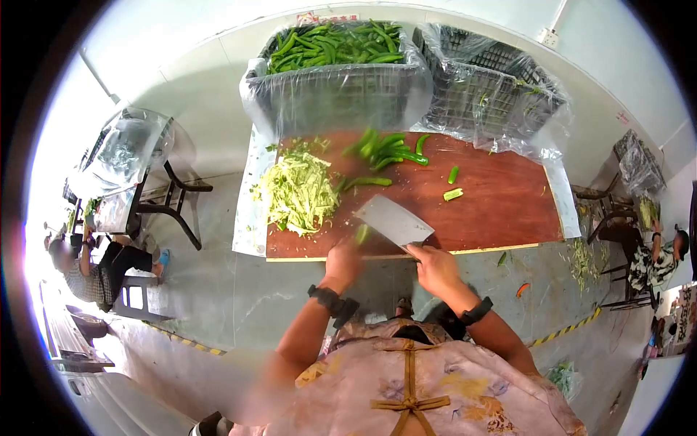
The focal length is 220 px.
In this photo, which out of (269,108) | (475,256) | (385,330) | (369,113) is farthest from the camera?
(475,256)

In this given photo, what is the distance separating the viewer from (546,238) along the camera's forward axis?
60.2 cm

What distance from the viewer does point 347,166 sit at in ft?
2.003

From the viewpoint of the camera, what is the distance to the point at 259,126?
21.93 inches

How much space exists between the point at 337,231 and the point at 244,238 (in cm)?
27.2

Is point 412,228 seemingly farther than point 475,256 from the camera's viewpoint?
No

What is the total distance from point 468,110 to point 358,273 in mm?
944

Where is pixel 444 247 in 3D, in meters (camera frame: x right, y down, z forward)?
(0.200, 0.043, 0.564)

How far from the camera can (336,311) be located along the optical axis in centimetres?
42.2

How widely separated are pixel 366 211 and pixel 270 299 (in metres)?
0.914

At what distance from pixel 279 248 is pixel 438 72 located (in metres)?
0.637

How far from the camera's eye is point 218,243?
49.52 inches

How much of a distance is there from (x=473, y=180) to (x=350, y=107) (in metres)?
0.434

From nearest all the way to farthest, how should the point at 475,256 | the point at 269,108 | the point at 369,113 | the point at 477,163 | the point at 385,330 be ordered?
the point at 385,330
the point at 269,108
the point at 369,113
the point at 477,163
the point at 475,256

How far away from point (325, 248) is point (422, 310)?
81.8 centimetres

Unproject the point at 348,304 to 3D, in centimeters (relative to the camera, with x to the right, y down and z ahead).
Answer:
(-4.0, 14.7, 42.9)

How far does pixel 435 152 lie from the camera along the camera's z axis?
655 millimetres

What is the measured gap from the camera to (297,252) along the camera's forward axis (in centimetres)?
55.2

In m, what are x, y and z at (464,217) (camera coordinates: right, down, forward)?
(0.278, -0.038, 0.603)

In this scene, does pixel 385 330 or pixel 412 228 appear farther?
pixel 412 228

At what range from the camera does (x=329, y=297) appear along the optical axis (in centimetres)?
41.0

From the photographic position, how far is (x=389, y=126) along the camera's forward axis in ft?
2.080

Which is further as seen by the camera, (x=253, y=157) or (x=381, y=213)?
(x=253, y=157)
